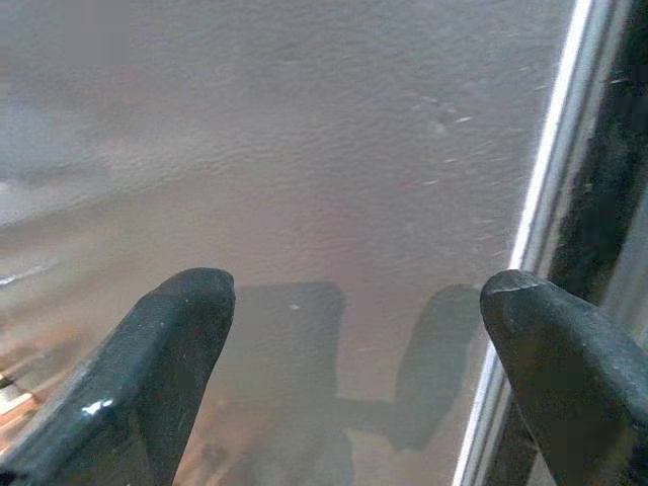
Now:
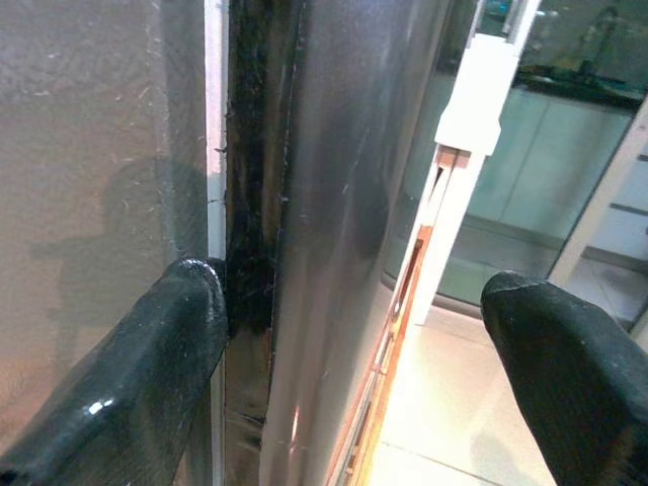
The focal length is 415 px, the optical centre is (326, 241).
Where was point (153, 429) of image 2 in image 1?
on the gripper
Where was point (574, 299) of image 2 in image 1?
on the gripper
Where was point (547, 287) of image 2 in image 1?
on the gripper
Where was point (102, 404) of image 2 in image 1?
on the gripper
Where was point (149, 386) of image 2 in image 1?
on the gripper
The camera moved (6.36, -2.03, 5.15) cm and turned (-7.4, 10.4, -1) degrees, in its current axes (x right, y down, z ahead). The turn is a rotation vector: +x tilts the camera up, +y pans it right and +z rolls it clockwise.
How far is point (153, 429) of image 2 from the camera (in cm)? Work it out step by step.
In image 1: it moves with the camera, so can't triangulate
Estimated depth: about 6.3 cm
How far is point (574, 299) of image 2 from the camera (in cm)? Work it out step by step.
In image 1: it moves with the camera, so can't triangulate
Estimated depth: about 7.8 cm
